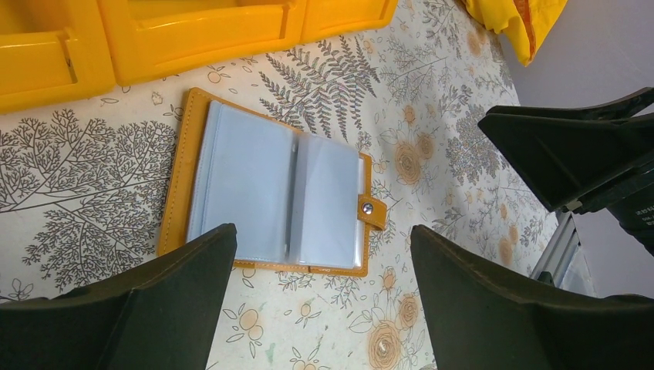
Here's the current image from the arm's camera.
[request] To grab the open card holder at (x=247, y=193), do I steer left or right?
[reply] left
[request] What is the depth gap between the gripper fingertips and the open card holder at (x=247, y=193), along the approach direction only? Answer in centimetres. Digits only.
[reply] 5.3
